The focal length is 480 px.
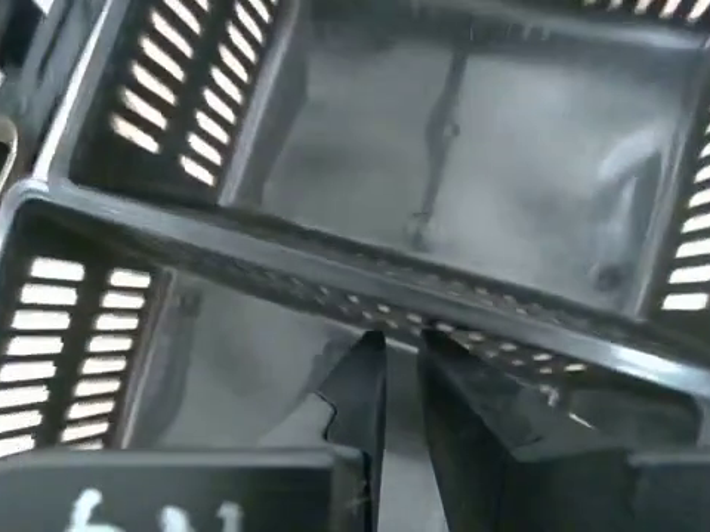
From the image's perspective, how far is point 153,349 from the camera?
0.17 metres

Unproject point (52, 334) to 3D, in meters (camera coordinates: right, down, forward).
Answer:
(-0.086, 0.020, 0.135)

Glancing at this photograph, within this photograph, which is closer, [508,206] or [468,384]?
[468,384]

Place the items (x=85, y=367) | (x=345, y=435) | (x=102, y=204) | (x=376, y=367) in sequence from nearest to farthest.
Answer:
(x=345, y=435), (x=376, y=367), (x=102, y=204), (x=85, y=367)

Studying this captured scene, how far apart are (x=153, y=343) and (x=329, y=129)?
9.5cm

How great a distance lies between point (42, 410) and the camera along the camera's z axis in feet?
0.45

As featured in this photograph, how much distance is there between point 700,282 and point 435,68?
0.333ft

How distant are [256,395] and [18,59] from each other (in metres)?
0.13

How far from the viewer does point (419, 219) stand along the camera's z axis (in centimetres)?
15.4

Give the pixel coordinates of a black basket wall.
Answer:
[366, 296]

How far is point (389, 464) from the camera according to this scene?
0.14 m

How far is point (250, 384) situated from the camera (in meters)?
0.16

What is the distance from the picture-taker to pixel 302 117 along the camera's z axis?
16.4 centimetres

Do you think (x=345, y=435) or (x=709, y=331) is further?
(x=709, y=331)

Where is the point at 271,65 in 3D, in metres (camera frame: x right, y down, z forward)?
(-0.029, -0.070, 0.168)

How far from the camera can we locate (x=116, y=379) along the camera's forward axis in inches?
6.28

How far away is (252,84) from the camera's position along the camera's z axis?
0.17m

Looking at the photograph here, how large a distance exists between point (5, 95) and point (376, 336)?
0.464ft
